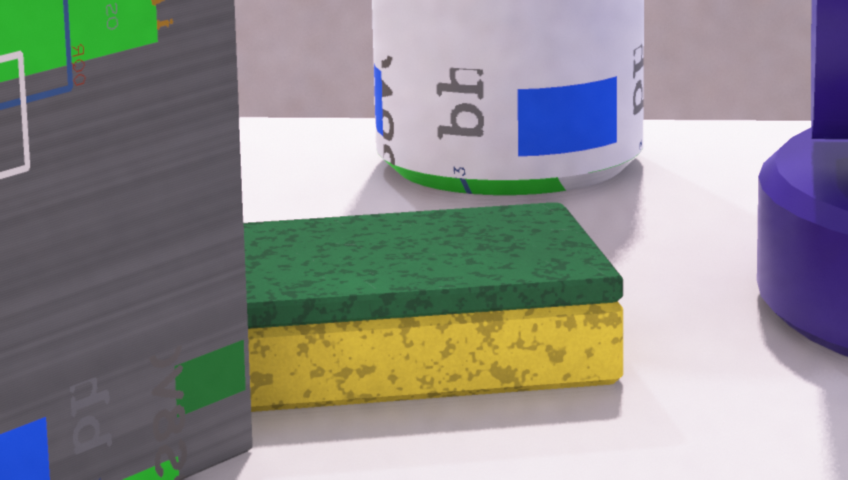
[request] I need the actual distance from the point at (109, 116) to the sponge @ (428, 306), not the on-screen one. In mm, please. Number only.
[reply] 103
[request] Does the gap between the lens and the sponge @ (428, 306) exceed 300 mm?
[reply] Yes
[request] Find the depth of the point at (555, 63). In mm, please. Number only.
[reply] 763
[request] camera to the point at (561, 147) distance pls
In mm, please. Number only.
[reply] 770
